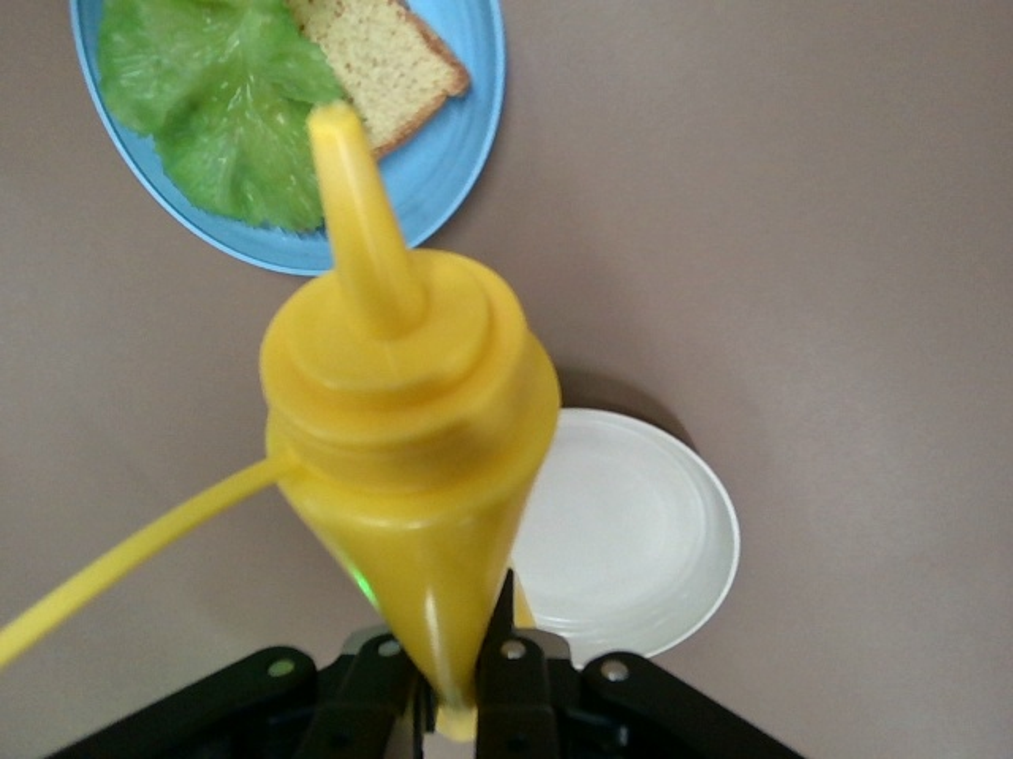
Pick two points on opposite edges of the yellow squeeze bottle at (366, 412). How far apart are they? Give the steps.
Physical size ≈ 4.2 cm
Endpoints: (264, 391), (546, 450)
Size in pixels = √((546 − 264)² + (450 − 391)²) = 288 px
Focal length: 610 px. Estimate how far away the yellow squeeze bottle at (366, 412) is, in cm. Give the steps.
Distance from the camera = focal length × physical size / size in pixels = 610 × 4.2 / 288 = 8.9 cm
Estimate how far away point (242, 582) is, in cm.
44.5
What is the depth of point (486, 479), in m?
0.088
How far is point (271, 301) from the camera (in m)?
0.351
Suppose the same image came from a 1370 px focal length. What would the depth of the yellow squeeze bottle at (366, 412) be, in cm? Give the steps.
Distance from the camera = focal length × physical size / size in pixels = 1370 × 4.2 / 288 = 20.0 cm
